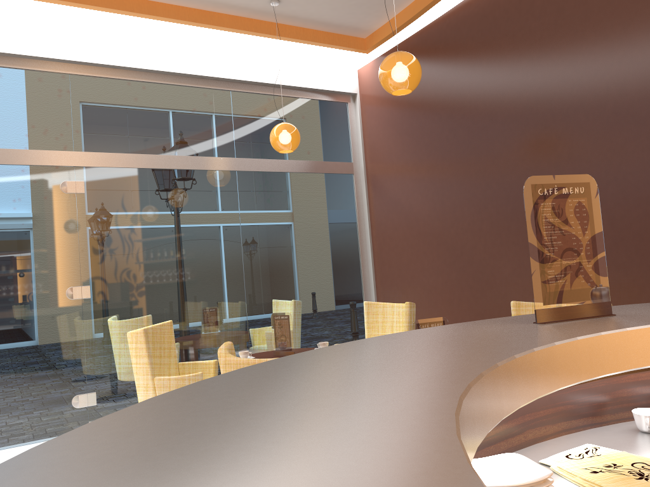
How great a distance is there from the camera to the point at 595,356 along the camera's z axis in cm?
127

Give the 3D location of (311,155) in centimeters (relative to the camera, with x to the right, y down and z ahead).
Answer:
(-15, -104, 669)

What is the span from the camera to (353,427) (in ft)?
2.18

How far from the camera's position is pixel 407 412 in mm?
711

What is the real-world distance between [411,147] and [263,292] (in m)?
2.28

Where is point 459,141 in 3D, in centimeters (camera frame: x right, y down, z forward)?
(132, -101, 554)

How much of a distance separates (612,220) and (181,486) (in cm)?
416

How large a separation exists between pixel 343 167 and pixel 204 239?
6.51ft

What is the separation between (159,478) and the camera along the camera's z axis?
538mm

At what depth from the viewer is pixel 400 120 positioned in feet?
20.8

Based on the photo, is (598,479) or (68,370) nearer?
(598,479)

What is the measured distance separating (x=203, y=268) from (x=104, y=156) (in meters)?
1.48

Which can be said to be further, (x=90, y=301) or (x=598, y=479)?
(x=90, y=301)

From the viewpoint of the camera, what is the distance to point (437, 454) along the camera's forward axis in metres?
0.54

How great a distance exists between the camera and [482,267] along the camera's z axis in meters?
5.33

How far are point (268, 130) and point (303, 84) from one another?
0.73m

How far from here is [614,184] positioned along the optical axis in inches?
157

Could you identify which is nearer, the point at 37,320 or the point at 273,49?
the point at 37,320

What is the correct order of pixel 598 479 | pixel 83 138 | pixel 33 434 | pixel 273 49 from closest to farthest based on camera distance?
pixel 598 479
pixel 33 434
pixel 83 138
pixel 273 49

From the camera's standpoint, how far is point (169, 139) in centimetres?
584

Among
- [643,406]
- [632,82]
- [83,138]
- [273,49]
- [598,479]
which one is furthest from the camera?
[273,49]

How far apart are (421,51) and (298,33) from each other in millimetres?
1347

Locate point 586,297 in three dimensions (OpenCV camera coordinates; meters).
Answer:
(0.75, 0.15, 1.61)
